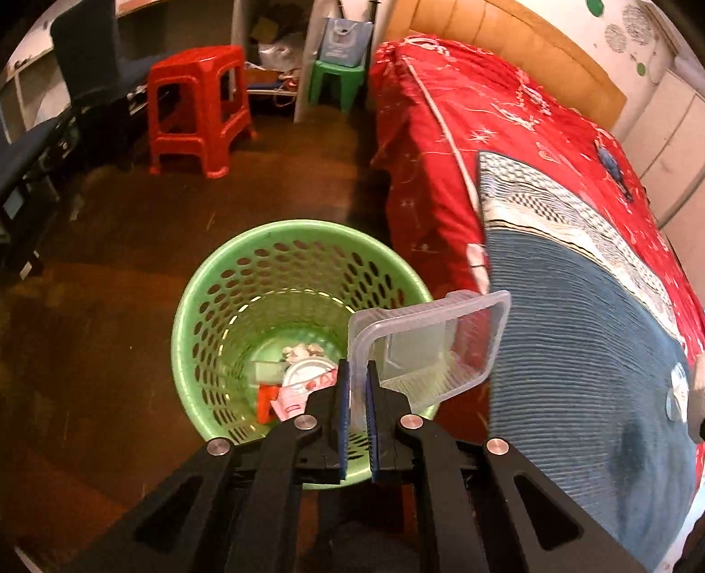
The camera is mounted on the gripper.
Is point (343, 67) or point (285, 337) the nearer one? point (285, 337)
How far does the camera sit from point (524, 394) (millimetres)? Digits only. 172
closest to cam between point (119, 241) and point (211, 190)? point (119, 241)
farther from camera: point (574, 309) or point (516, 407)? point (574, 309)
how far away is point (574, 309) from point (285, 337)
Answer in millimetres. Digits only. 429
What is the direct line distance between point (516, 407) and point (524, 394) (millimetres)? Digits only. 12
